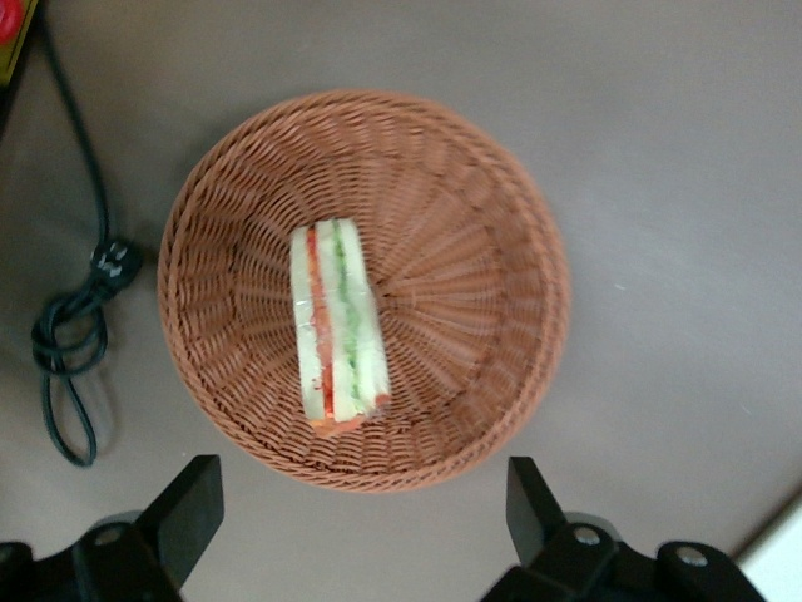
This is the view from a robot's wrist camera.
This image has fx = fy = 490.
Operator: The round reddish-brown woven basket — how wide is it in reality? Measure in inches. Answer in a sentence.
Robot: Edge to edge, the round reddish-brown woven basket spans 11.5 inches.
Operator: The sandwich — how wide is it in reality? Measure in inches. Answer in a sentence.
Robot: Edge to edge, the sandwich spans 2.2 inches.
Operator: depth from camera for the round reddish-brown woven basket
Measure in inches. Answer in a sentence.
Robot: From where the picture was taken, the round reddish-brown woven basket is about 14.8 inches away.
Operator: Let me know the depth of the sandwich. Measure in inches. Answer in a sentence.
Robot: The picture puts the sandwich at a depth of 12.4 inches.
